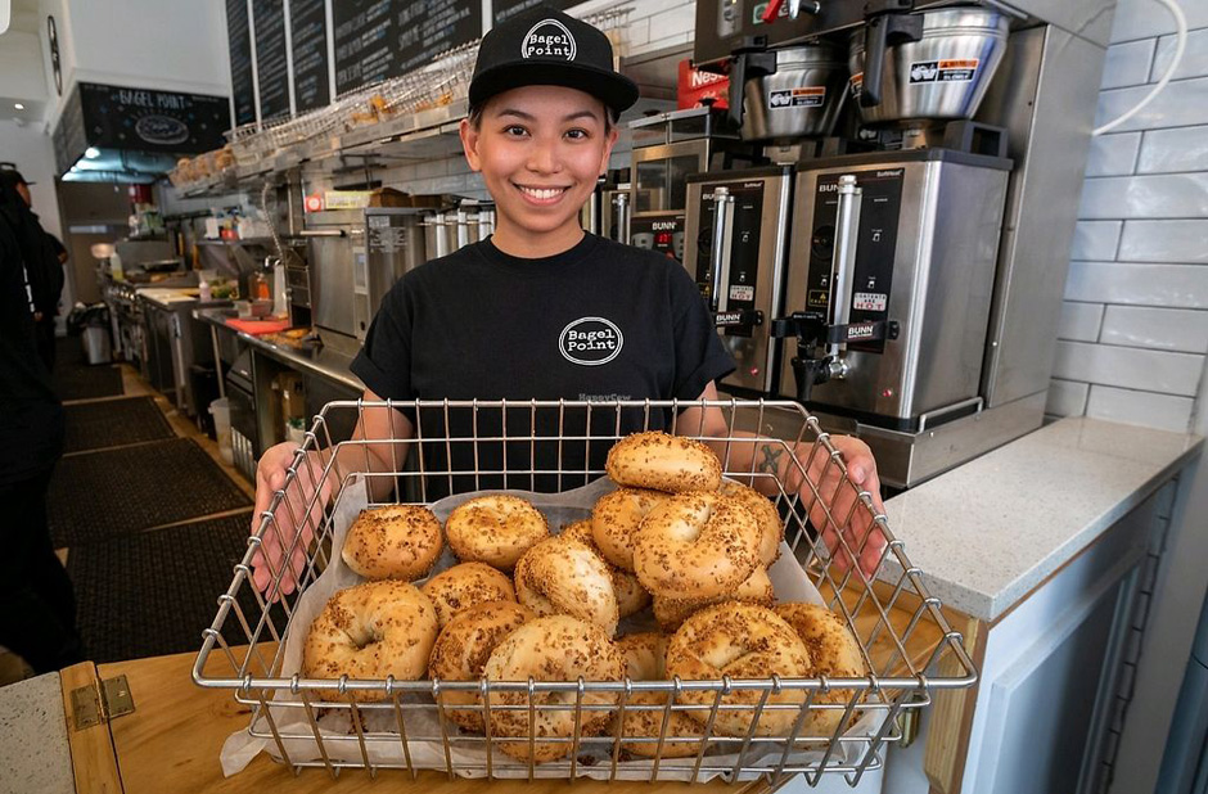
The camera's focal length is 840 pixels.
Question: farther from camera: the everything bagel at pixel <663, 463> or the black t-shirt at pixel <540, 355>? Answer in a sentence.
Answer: Depth comparison of the everything bagel at pixel <663, 463> and the black t-shirt at pixel <540, 355>: the farther is the black t-shirt.

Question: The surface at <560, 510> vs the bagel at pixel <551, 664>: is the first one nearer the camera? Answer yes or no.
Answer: No.

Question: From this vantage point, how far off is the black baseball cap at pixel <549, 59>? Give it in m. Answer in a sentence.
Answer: The camera is separated from the black baseball cap at pixel <549, 59> by 0.914 meters.

